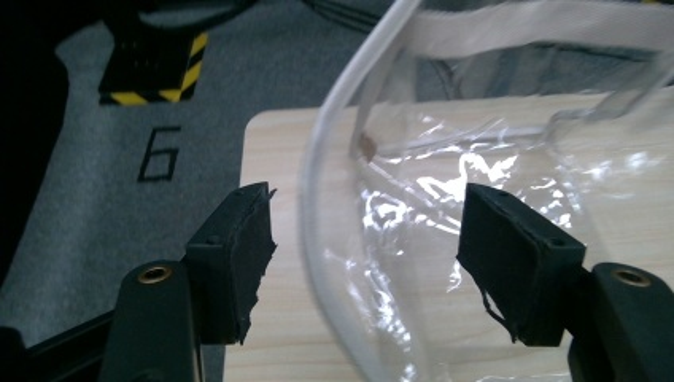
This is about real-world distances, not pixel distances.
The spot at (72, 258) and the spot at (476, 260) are 1190 millimeters apart.
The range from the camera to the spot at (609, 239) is 295 millimeters.
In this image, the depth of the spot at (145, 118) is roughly 1189 millimeters.
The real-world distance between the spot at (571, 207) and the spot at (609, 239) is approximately 38 millimeters.
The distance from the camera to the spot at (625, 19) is 217 millimeters.
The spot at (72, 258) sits 969 millimeters from the camera.
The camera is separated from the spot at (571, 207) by 310 millimeters.
